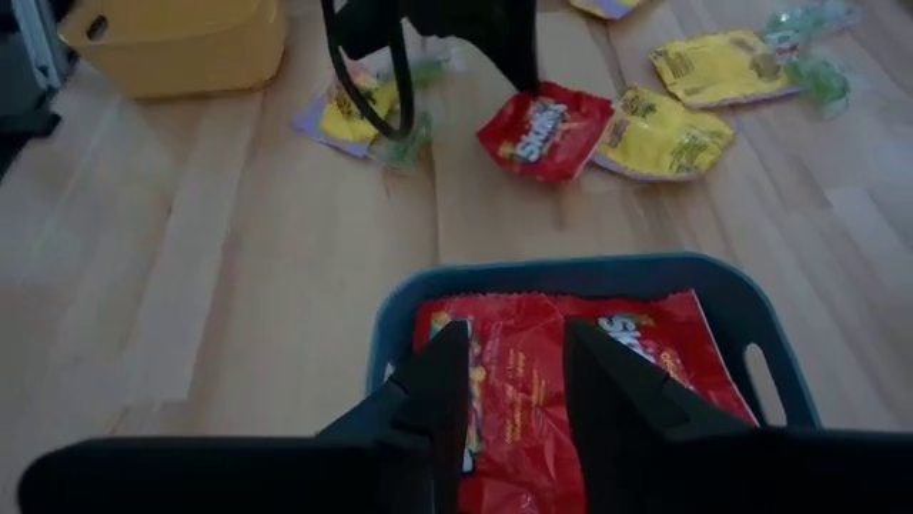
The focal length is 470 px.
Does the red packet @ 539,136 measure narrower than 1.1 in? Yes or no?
no
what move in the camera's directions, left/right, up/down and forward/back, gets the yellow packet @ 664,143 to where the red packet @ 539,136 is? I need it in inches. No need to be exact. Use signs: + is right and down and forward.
[-3, 0, 0]
